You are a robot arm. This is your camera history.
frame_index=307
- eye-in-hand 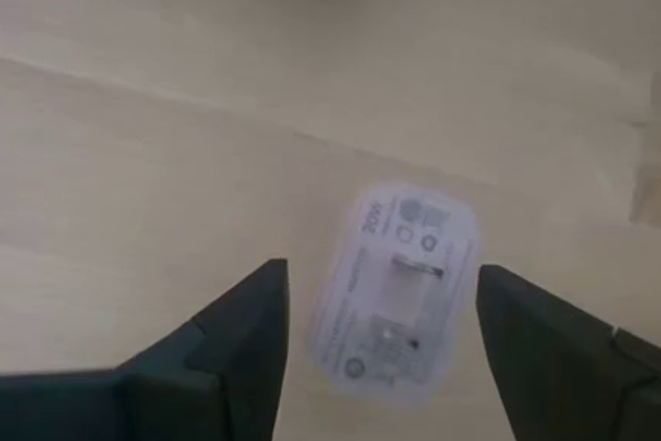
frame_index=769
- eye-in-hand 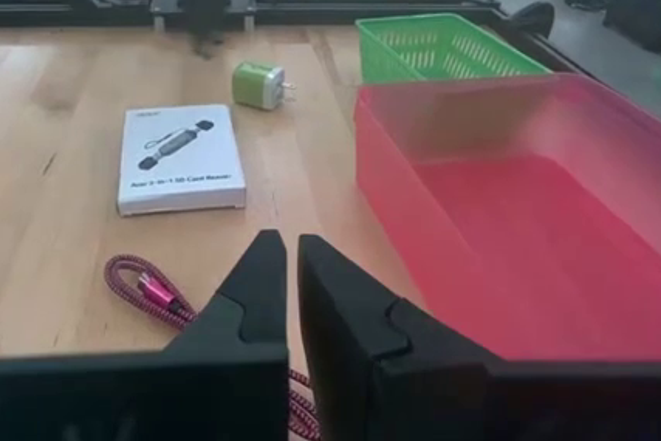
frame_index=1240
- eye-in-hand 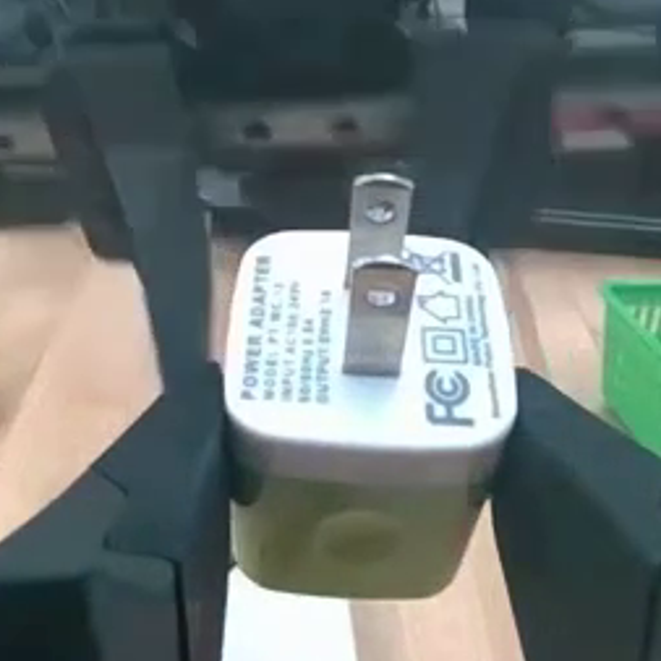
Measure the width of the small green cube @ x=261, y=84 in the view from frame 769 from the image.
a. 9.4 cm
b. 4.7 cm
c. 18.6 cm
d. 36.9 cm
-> b
